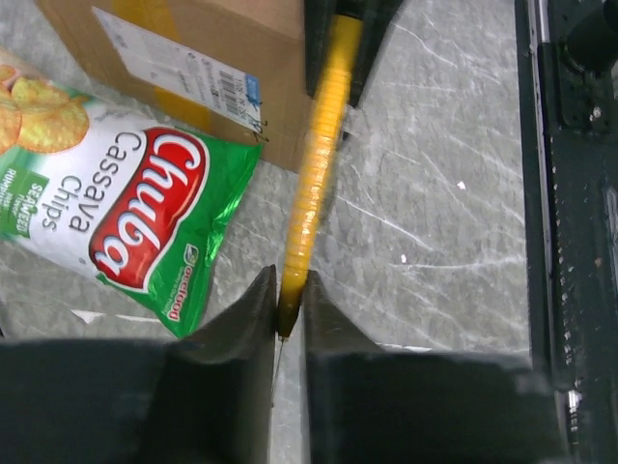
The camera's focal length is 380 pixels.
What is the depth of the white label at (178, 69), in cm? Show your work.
Real size ≈ 13.1 cm
Opposite edges: (108, 37), (259, 106)
Apparent size = √((259 − 108)² + (106 − 37)²) = 166 px
Distance from the camera = focal length × real size ÷ apparent size = 380 × 13.1 ÷ 166 = 30.0 cm
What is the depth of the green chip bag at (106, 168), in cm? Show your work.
Real size ≈ 13.5 cm
Opposite edges: (70, 269), (128, 110)
Apparent size = √((128 − 70)² + (269 − 110)²) = 169 px
Distance from the camera = focal length × real size ÷ apparent size = 380 × 13.5 ÷ 169 = 30.4 cm
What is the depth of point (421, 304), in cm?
36.7
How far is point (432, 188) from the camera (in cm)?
39.9
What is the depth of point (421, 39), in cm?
44.5
